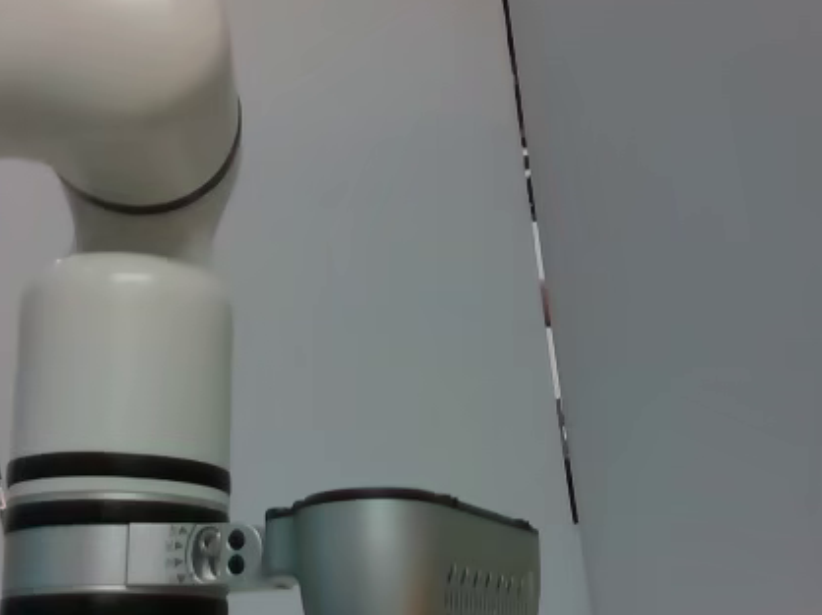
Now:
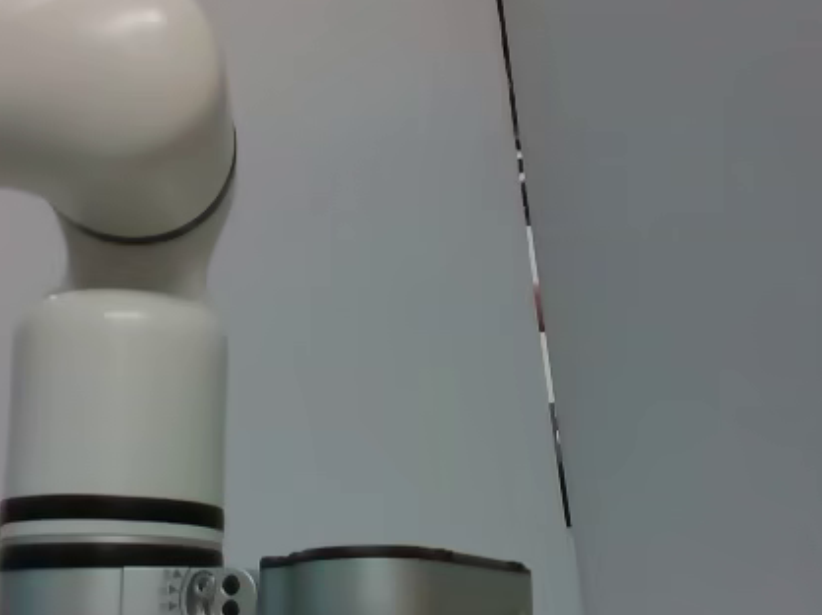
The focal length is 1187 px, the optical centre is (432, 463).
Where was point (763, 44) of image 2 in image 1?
[769, 37]
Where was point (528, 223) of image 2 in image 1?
[533, 218]
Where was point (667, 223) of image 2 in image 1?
[673, 217]
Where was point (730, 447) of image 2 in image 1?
[737, 441]
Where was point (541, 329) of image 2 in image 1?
[547, 324]
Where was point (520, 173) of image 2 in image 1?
[525, 169]
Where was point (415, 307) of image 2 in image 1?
[421, 303]
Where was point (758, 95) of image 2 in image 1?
[763, 88]
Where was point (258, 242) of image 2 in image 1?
[264, 239]
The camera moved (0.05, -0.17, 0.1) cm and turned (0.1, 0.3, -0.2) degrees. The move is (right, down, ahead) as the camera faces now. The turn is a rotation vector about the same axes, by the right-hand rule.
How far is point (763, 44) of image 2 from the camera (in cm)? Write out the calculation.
Same point in image 1: (769, 37)
Lens distortion: small
With the camera's turn undone = (769, 37) rotated by (-0.1, -0.3, 0.2) degrees = (764, 41)
Shift in y = 41 - 44 = -3 px, too small to triangulate
Depth ≈ 62.6 cm
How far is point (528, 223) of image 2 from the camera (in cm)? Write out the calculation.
Same point in image 1: (533, 218)
Lens distortion: small
With the camera's turn undone = (533, 218) rotated by (-0.1, -0.3, 0.2) degrees = (528, 221)
Shift in y = 221 - 223 = -2 px, too small to triangulate
Depth ≈ 88.7 cm
